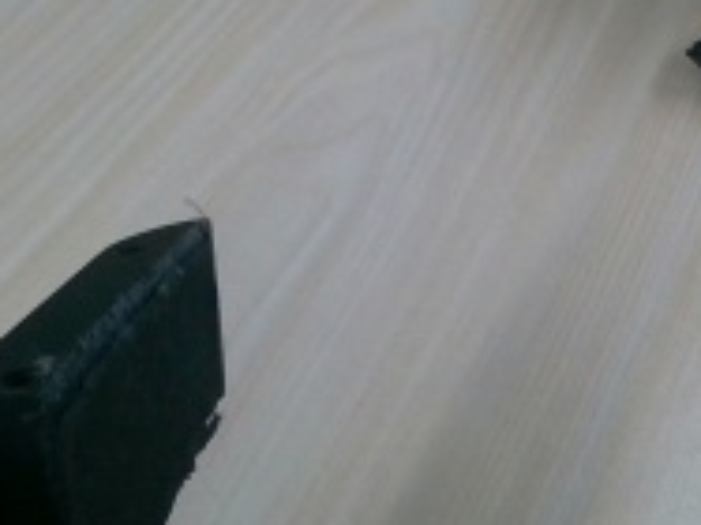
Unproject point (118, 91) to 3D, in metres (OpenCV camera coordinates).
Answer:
(-0.068, -0.051, 0.252)

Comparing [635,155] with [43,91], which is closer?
[635,155]

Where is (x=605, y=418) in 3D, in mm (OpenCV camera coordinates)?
(63, 38, 196)

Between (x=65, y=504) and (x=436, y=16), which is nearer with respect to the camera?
(x=65, y=504)

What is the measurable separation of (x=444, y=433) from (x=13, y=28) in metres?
0.184

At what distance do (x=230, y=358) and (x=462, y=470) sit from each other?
0.209 feet

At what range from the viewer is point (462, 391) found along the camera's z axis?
202 mm

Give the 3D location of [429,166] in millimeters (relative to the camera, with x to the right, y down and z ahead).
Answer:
(23, -28, 233)

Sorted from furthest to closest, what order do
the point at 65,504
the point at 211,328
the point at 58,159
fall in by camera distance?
the point at 58,159, the point at 211,328, the point at 65,504

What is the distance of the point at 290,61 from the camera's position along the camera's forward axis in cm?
25.4

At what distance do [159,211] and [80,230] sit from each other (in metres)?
0.021

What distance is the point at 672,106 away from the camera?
0.238 meters

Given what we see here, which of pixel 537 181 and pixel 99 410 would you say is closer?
pixel 99 410

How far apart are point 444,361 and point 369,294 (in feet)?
0.088

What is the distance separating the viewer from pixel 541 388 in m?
0.201

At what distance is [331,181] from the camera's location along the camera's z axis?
0.763 feet

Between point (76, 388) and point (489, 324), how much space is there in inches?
5.92

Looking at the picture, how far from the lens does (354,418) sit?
7.91 inches

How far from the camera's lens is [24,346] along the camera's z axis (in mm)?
74

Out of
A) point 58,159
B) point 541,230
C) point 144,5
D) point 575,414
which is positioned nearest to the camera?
point 575,414

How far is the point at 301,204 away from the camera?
230mm

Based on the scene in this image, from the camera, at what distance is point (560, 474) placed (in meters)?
0.191

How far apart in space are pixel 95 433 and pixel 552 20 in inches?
8.81
